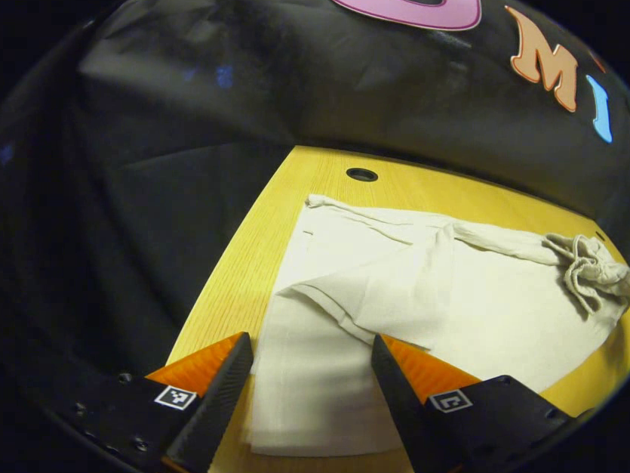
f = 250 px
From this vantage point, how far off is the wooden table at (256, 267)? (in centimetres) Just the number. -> 22.9
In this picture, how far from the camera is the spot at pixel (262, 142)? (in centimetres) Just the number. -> 43.1
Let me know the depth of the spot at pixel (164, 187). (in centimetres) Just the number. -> 43.2
